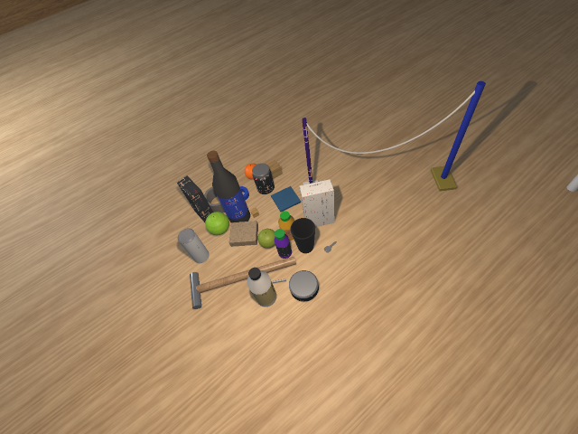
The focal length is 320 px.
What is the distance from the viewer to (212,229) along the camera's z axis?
1.029 metres

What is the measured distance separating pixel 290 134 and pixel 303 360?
87.8 centimetres

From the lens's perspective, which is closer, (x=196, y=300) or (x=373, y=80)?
(x=196, y=300)

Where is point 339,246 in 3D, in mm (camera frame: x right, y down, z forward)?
(158, 92, 997)

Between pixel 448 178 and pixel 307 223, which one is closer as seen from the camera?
pixel 307 223

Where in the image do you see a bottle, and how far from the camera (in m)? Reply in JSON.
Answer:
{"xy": [228, 191], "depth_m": 0.943}

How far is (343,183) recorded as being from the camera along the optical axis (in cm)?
114.0

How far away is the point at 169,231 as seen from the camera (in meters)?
1.117

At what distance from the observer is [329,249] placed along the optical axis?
99.2cm

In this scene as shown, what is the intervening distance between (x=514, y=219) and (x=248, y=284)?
82.7 centimetres

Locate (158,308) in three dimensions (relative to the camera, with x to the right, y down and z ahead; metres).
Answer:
(-0.393, 0.276, 0.955)

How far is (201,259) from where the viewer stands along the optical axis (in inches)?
39.70

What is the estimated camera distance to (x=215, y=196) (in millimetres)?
1175

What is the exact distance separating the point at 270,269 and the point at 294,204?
0.262 m

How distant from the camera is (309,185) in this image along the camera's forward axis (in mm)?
929

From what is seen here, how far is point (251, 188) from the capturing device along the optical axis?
1.182 metres

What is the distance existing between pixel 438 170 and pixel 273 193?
1.915 ft

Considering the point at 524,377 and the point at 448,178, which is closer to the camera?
the point at 524,377

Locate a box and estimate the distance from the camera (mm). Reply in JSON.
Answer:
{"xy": [318, 202], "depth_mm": 942}

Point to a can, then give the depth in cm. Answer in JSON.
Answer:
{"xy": [193, 245], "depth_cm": 94.0}
